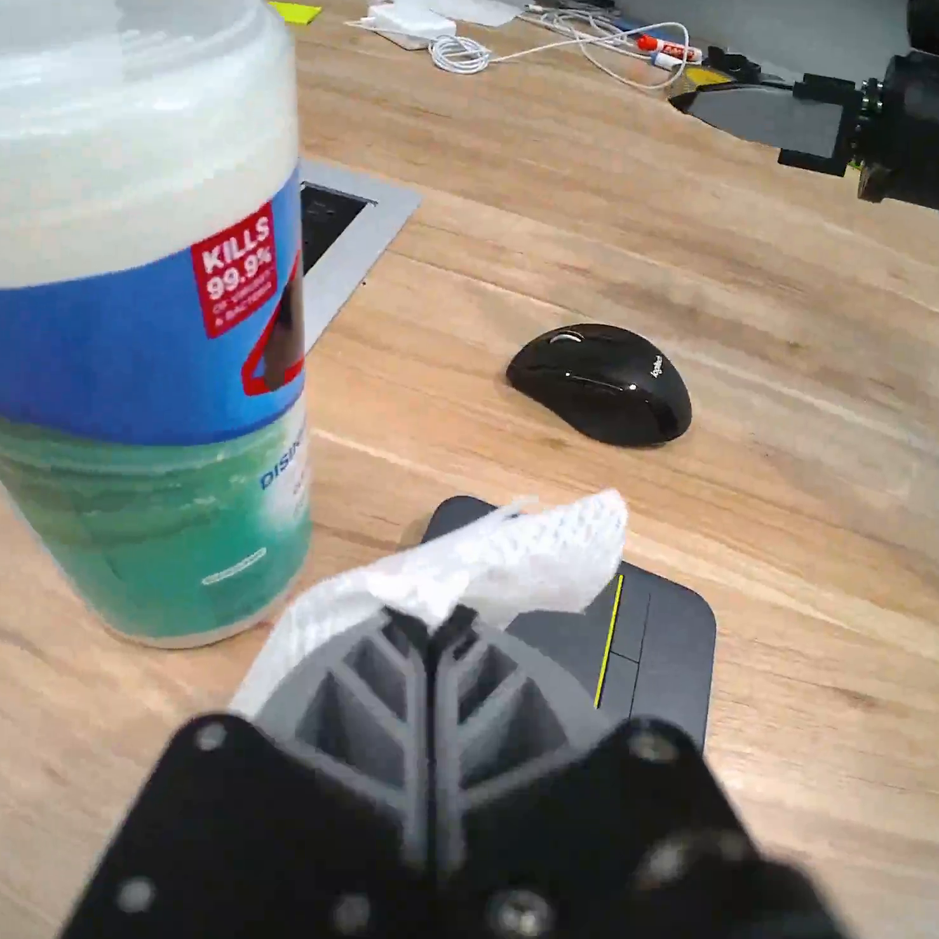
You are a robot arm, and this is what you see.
What's the range from the camera to the black mouse located at (x=609, y=380)?
[A] 126 cm [B] 64 cm [C] 33 cm [D] 247 cm
[C] 33 cm
How much does the black mouse located at (x=609, y=380) measure along its longest side?
[A] 5 cm [B] 10 cm
[B] 10 cm
How wide does the black mouse located at (x=609, y=380) measure?
[A] 6 cm [B] 13 cm
[A] 6 cm
